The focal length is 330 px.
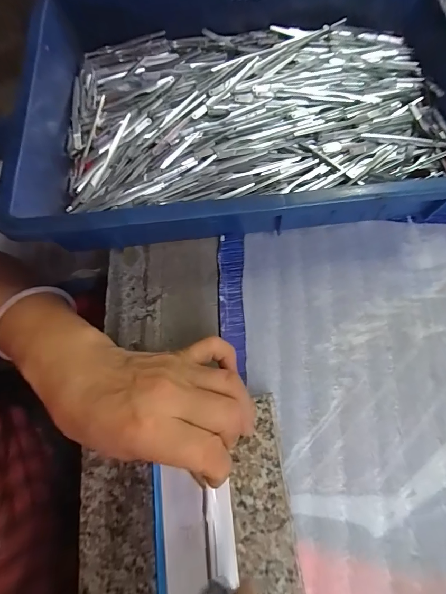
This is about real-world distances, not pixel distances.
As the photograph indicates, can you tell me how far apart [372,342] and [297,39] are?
348 mm

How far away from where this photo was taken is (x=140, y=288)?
0.315 m

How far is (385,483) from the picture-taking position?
0.846 ft

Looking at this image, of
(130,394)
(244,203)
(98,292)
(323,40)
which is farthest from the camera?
(98,292)

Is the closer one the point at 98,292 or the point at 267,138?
the point at 267,138

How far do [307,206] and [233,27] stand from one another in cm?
27.3

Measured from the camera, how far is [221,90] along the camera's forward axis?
32.6 cm

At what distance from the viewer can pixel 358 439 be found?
0.267 meters

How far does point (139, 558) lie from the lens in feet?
0.782

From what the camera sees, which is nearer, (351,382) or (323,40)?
(351,382)

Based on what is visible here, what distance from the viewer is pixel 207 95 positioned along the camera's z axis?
326 millimetres

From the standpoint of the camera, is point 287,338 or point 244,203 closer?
point 244,203

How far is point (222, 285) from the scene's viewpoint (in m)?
0.306

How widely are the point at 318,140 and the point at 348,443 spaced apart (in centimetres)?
27.7

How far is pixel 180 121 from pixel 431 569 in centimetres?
42.7

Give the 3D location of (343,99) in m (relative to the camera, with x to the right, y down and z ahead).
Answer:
(0.128, -0.213, 0.310)

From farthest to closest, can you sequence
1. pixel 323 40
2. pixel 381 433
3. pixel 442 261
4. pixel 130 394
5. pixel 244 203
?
pixel 323 40
pixel 442 261
pixel 381 433
pixel 244 203
pixel 130 394

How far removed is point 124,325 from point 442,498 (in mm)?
289

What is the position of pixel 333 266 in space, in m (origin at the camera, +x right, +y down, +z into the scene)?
(0.106, -0.032, 0.300)

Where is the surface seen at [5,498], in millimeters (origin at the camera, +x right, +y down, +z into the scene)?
(-178, 163, 327)

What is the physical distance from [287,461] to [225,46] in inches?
16.95

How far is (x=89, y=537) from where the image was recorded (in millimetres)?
243

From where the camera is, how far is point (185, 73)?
1.121 ft
